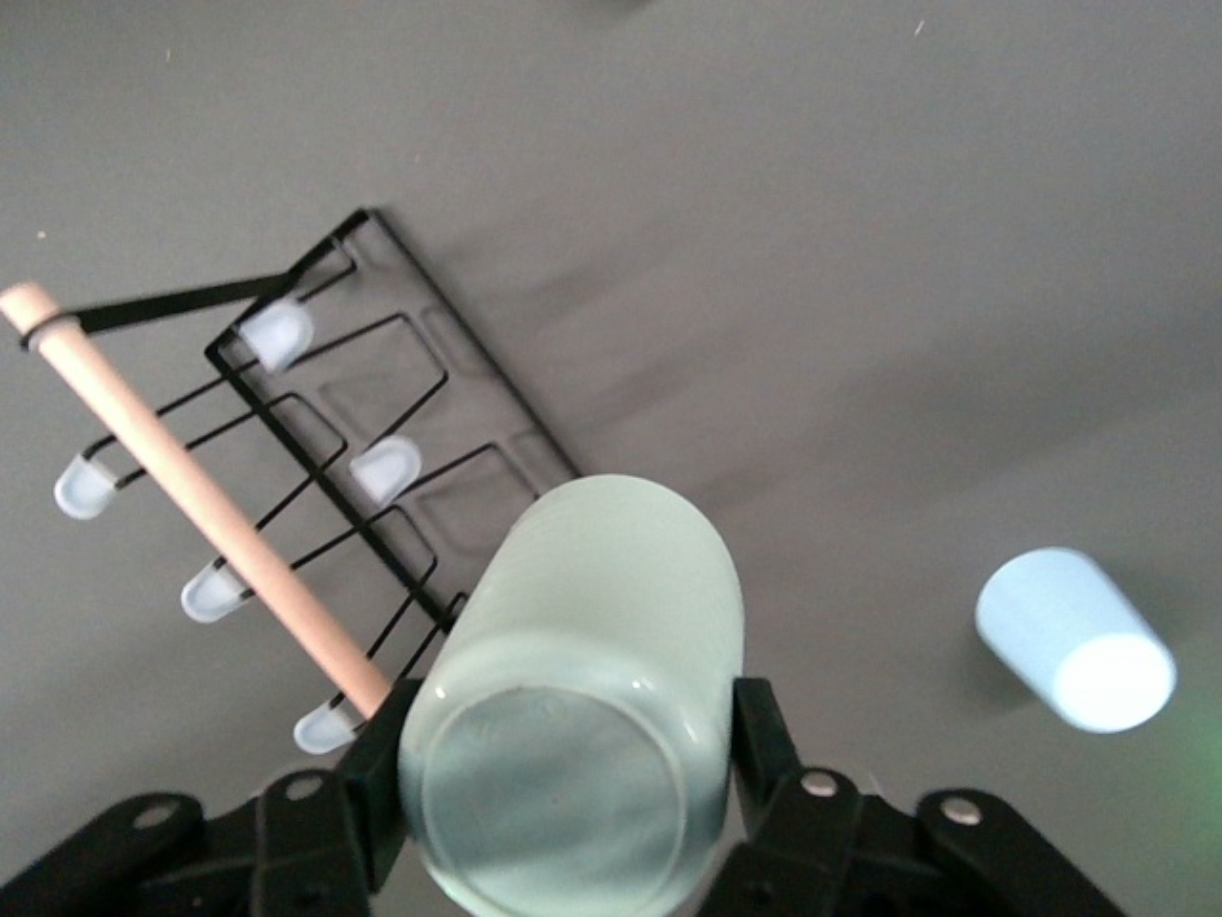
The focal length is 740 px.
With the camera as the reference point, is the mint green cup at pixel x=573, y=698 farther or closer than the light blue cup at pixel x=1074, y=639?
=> closer
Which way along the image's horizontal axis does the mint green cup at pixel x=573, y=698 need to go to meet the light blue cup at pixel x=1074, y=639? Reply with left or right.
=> right
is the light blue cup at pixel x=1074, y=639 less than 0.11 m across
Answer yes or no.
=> yes
